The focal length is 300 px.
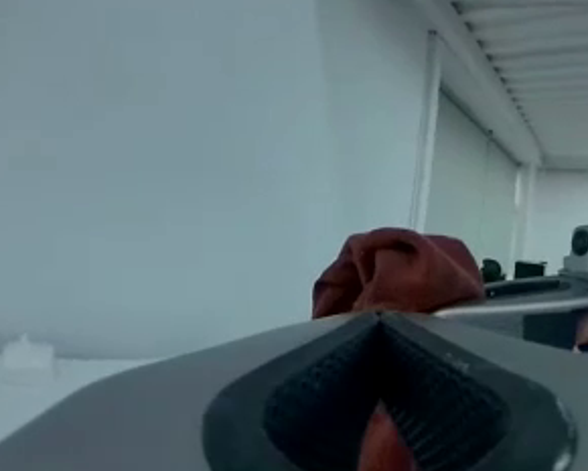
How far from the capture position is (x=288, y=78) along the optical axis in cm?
96.8

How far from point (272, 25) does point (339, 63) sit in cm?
33.8

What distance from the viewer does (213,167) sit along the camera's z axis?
884 mm

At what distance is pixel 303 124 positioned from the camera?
3.436ft

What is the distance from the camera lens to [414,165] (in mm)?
1572

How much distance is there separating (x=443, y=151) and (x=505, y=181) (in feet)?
6.457

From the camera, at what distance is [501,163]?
10.192 ft

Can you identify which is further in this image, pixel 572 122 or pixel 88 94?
pixel 572 122

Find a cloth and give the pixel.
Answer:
(382, 461)

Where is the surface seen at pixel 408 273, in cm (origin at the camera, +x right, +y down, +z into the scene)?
(5.0, 1.8, 13.2)

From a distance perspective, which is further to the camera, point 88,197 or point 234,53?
point 234,53

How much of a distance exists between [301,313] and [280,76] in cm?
86.4

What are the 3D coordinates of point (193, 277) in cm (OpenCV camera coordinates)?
(-28.7, 12.2, 90.6)

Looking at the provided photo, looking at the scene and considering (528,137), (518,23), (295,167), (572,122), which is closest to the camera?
(295,167)

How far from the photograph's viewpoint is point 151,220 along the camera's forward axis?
805 mm

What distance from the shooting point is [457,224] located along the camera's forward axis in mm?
2432

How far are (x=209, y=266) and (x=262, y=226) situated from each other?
20.9cm

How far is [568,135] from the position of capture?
252.0 cm
